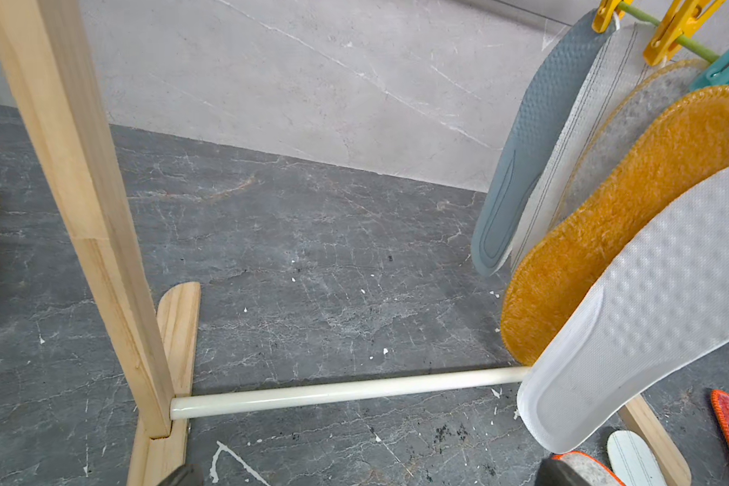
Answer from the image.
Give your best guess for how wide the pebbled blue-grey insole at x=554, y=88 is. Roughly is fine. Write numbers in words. four centimetres
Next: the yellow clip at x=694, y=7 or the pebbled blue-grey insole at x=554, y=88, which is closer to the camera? the yellow clip
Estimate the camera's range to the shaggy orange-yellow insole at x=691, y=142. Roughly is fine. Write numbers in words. twenty-one centimetres
